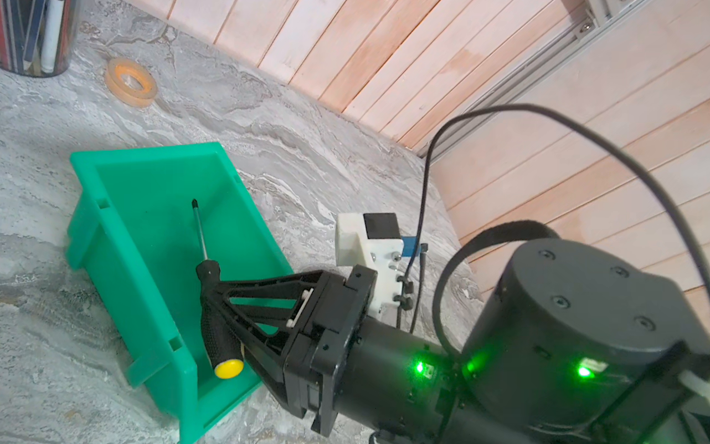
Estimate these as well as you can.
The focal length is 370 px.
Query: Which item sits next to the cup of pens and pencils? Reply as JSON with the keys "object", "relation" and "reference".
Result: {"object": "roll of tape", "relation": "next to", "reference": "cup of pens and pencils"}
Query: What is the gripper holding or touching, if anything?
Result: The gripper is at the handle of a screwdriver.
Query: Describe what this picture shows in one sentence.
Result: A black robot arm reaches into a green plastic bin on a grey marble-patterned surface, with wooden panelling behind it.
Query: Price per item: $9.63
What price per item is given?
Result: $9.63 per item
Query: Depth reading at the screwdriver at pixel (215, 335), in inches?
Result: About 8.7 in.
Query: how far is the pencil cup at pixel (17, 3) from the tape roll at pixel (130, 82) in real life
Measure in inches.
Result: About 4.5 in.
